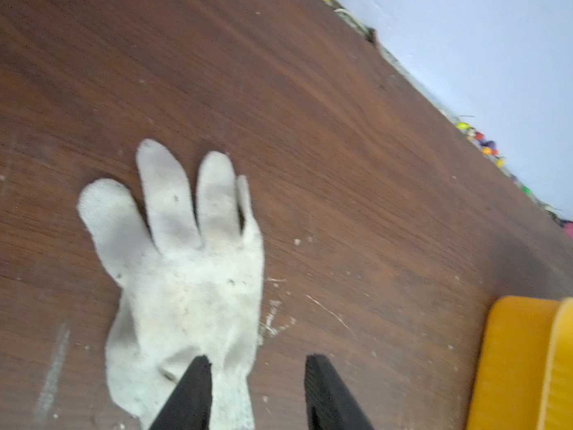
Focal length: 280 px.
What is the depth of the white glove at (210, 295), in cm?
18.9
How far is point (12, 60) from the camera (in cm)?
16.1
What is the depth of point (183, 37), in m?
0.202
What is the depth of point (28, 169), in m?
0.162
